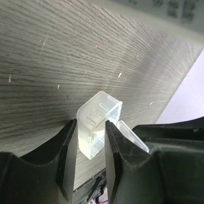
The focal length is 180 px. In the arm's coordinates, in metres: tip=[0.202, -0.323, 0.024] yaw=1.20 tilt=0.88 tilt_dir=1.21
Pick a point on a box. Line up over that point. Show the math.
Box: at (99, 115)
Where the gripper would land: (88, 125)
Error right in the picture ≈ 0.006 m
Error up in the picture ≈ 0.011 m
Picture right, in the arm's axes = (cos(yaw), sin(yaw)) = (cos(1.20), sin(1.20)) = (0.362, 0.932)
Picture up, in the arm's axes = (-sin(yaw), cos(yaw)) = (-0.932, 0.362)
Move = error right * picture right + error up * picture up = 0.006 * (0.362, 0.932) + 0.011 * (-0.932, 0.362) = (-0.008, 0.010) m
Goal = tip + move = (0.202, -0.323) + (-0.008, 0.010) = (0.194, -0.313) m
Length of the move = sqrt((-0.008)^2 + 0.010^2) = 0.013 m
Lined up before moving (within 0.02 m)? 0.013 < 0.02, so yes
